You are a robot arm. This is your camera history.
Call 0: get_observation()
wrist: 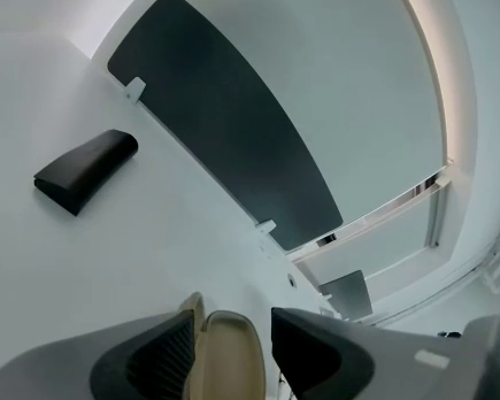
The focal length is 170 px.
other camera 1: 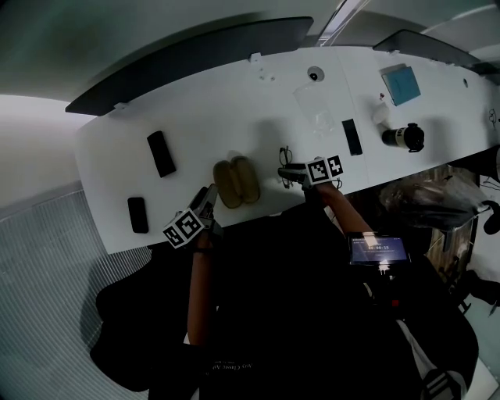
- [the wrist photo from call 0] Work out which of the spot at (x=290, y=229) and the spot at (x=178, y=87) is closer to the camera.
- the spot at (x=178, y=87)
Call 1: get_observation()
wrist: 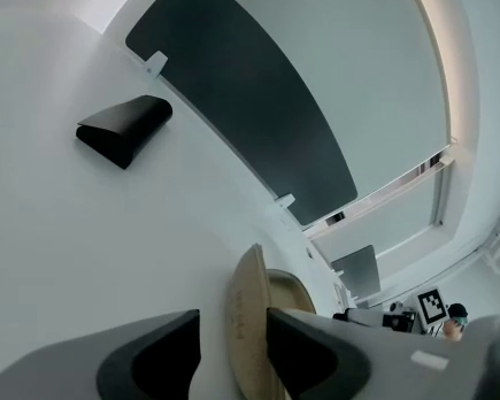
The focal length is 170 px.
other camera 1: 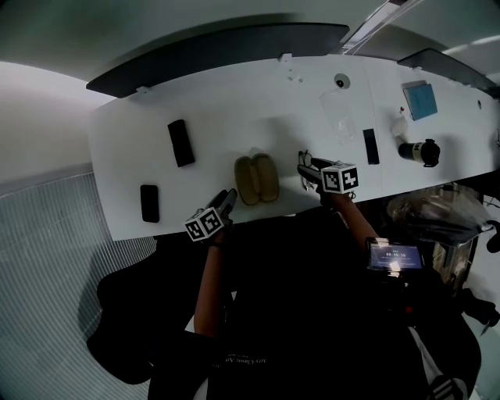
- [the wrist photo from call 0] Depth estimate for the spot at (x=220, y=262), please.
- about 30.9 cm
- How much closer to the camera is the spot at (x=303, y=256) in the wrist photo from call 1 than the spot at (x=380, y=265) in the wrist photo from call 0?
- 57.9 cm
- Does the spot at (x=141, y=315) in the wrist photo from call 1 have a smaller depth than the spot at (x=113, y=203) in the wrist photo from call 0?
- yes
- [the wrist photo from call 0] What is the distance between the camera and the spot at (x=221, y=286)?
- about 27.4 cm
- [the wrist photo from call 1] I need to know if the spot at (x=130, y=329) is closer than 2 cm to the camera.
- no
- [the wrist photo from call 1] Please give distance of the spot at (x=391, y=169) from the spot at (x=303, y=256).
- about 63.1 cm
